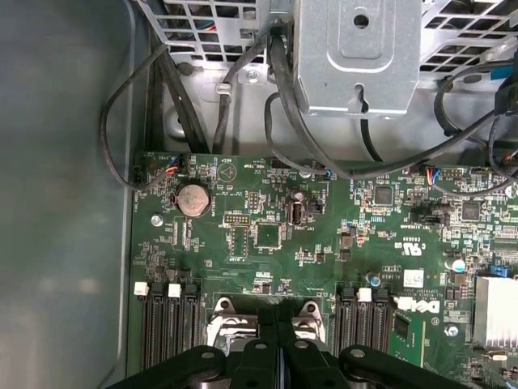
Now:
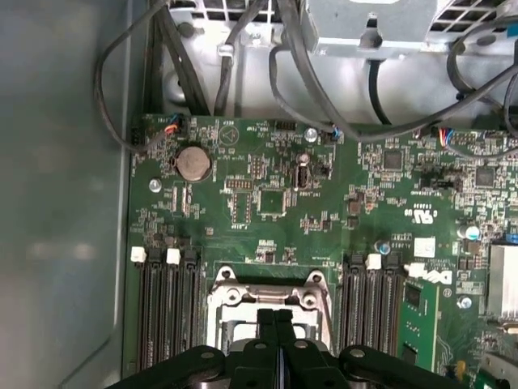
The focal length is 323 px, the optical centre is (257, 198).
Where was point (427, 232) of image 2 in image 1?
[416, 264]
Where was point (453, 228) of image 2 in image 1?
[441, 260]
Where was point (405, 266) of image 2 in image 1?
[395, 298]
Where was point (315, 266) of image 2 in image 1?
[309, 296]
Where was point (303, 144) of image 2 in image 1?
[297, 180]
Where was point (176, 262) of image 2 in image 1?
[177, 295]
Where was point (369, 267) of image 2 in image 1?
[360, 299]
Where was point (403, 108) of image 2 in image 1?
[393, 142]
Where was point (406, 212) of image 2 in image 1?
[396, 245]
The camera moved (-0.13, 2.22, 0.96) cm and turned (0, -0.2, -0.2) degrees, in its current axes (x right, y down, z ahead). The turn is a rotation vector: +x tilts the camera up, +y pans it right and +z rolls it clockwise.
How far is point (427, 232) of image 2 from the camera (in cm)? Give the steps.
In image 1: (416, 264)
Lens distortion: small
Without the rotation = (416, 264) rotated by (0, 0.2, 0.2) degrees = (417, 265)
Disparity in y = 265 - 232 = 33 px
Pixels from centre = 265 - 198 = 67 px
Depth = (focal length * move down - pixels from centre * move ahead) / disparity = (323 * 2.22 - 67 * 0.96) / 33 = (717.06 - 64.32) / 33 = 652.74 / 33 = 19.8 cm
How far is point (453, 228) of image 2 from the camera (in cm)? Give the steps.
In image 1: (441, 260)
Lens distortion: small
Without the rotation = (441, 260) rotated by (0, 0.2, 0.2) degrees = (442, 261)
Disparity in y = 261 - 228 = 33 px
Pixels from centre = 261 - 198 = 63 px
Depth = (focal length * move down - pixels from centre * move ahead) / disparity = (323 * 2.22 - 63 * 0.96) / 33 = (717.06 - 60.48) / 33 = 656.58 / 33 = 19.9 cm
